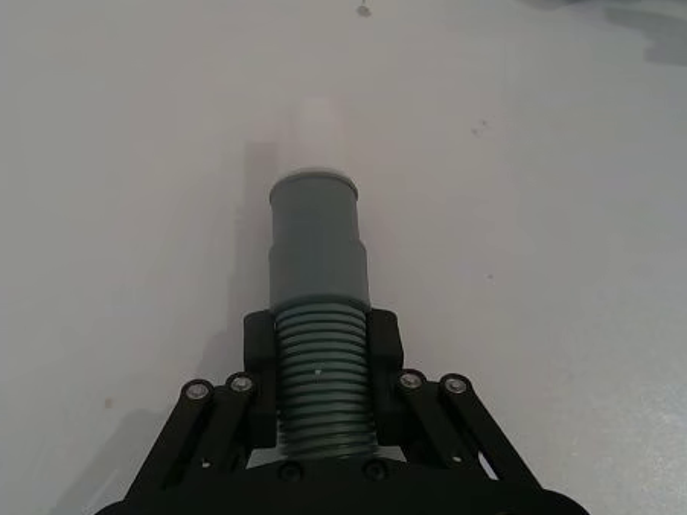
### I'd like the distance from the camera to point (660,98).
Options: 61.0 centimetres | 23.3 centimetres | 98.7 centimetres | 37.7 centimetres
23.3 centimetres

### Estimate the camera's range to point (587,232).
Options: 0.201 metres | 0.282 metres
0.201 metres

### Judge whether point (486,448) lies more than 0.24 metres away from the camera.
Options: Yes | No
No

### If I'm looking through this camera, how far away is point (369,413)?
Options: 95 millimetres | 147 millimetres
147 millimetres

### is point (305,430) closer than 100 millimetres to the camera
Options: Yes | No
No

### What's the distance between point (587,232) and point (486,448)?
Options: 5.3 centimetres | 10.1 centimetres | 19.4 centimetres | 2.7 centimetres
10.1 centimetres

